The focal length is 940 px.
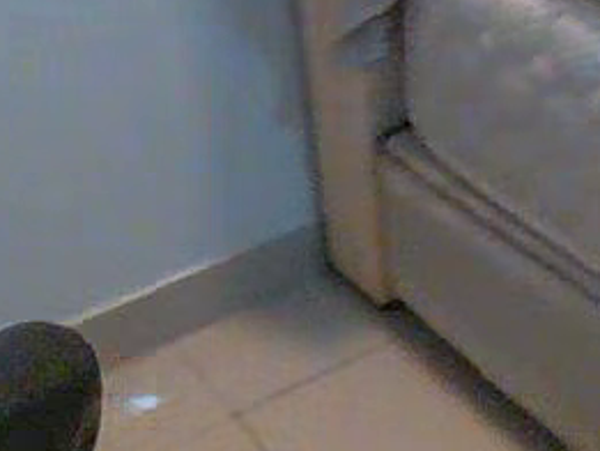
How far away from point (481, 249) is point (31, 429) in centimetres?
87.5

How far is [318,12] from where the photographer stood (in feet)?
3.35

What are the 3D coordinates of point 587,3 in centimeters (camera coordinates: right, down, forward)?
(21.9, -16.8, 72.2)

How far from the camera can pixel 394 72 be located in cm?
100.1

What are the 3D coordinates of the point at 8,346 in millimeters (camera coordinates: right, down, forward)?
(-28, 12, 90)

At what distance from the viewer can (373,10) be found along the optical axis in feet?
3.05

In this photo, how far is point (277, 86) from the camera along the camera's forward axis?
113.1 centimetres

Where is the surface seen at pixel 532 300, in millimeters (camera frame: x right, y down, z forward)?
(220, 72, 884)

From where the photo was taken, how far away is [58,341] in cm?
9.4

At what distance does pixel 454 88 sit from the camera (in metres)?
0.90

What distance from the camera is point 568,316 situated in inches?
33.23

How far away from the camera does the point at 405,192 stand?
40.47 inches

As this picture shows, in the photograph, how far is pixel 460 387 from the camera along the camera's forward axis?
1089mm
